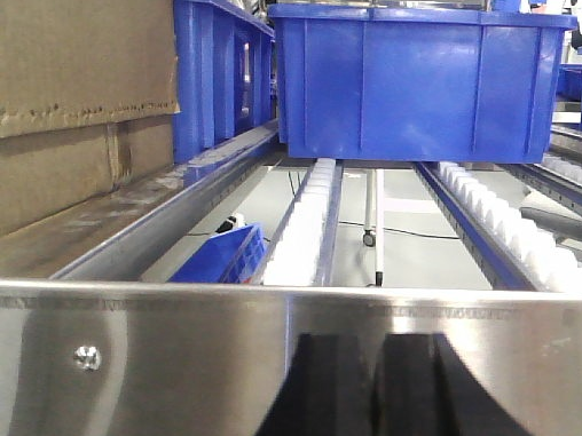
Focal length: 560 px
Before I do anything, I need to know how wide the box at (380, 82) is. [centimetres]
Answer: About 17.8 cm across.
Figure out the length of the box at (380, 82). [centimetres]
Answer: About 33.6 cm.
